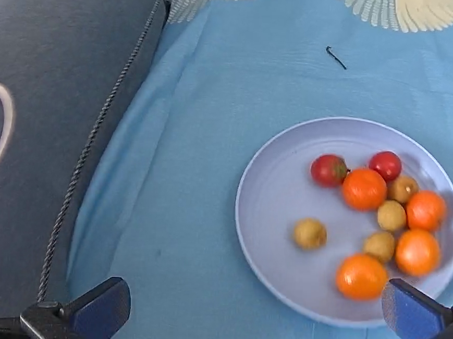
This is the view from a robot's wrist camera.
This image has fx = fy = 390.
the red tomato seen at column 328, row 170 broader than 14mm
(A) Yes (B) No
(A) Yes
How far back from the lens is the red tomato seen at column 328, row 170?
(A) 230mm (B) 329mm (C) 675mm (D) 471mm
(B) 329mm
